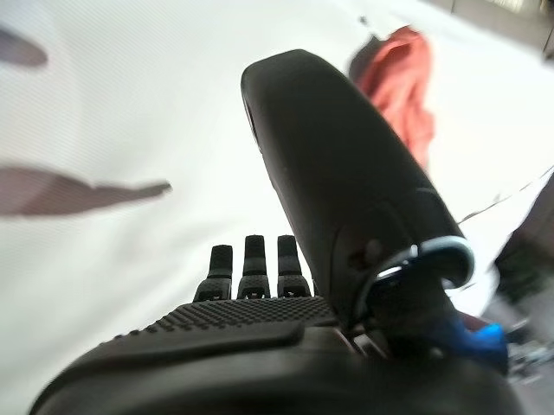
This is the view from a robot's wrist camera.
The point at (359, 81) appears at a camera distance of 29.9 centimeters.
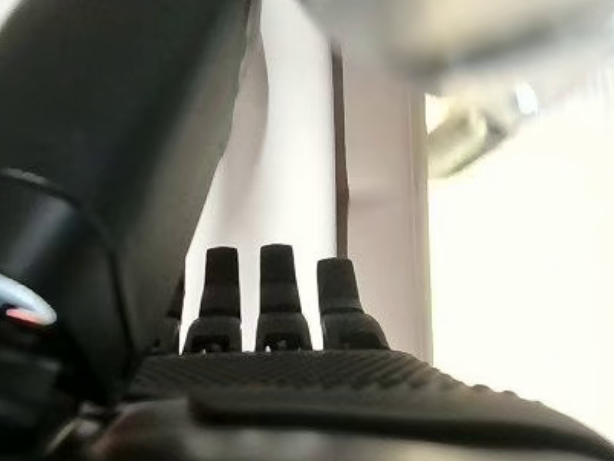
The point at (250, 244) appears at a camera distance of 35.6 centimeters.
